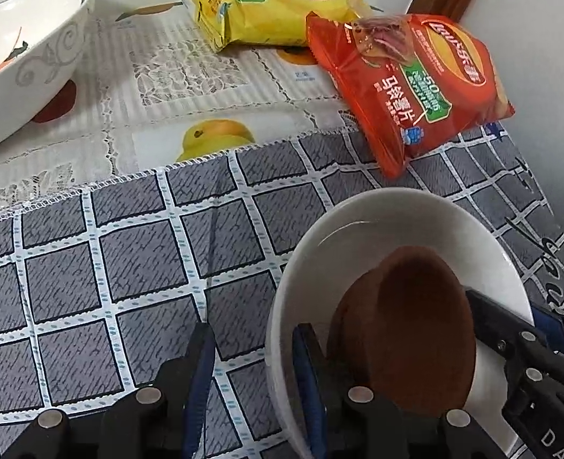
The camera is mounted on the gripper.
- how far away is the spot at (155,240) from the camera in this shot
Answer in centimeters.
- Somewhere near 14.8 cm.
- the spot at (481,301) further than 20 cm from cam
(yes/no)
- no
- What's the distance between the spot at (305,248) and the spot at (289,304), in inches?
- The distance is about 0.7 in.
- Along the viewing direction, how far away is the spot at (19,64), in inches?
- 4.3 in, roughly.
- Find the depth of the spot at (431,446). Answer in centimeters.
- 6.2 cm.
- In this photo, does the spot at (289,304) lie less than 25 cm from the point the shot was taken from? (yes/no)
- yes
